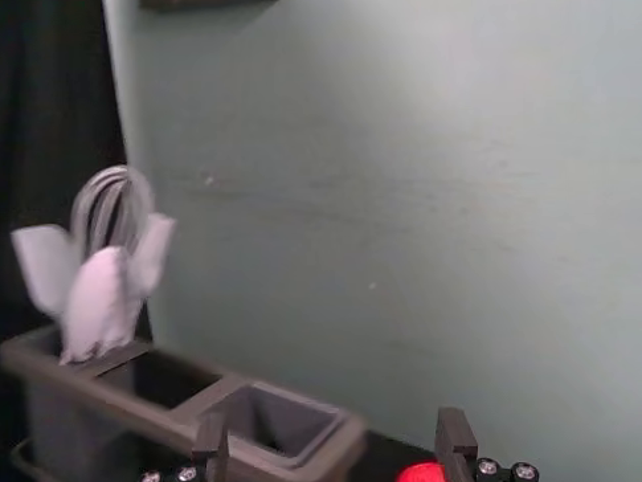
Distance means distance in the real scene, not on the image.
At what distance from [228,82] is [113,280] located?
64.0 cm

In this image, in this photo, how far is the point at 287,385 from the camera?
0.947m

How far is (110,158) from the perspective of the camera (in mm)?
894

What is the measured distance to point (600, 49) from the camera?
24.16 inches

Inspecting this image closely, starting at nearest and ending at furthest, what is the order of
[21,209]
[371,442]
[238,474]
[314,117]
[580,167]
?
[238,474] < [371,442] < [580,167] < [314,117] < [21,209]

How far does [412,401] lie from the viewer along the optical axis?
2.752ft

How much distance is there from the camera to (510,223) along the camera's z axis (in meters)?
0.705

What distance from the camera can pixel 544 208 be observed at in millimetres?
682

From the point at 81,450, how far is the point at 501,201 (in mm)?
579

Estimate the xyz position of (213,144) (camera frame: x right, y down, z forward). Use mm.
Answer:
(-187, -168, 901)

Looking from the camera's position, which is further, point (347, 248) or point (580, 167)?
point (347, 248)

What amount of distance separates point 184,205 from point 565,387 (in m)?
0.688

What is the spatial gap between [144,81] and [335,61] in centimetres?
38.7

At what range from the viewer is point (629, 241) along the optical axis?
0.647 metres

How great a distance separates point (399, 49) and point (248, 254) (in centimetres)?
42.3

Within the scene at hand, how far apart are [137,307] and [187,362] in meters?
0.045

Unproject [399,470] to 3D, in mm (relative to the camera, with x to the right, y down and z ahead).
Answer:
(71, 209, 477)

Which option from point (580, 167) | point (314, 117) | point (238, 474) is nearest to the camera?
point (238, 474)

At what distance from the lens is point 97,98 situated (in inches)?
34.47

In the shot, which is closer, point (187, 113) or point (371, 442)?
point (371, 442)

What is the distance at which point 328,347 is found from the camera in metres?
0.888

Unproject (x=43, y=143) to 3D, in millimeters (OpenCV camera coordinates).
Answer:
(-477, -167, 866)
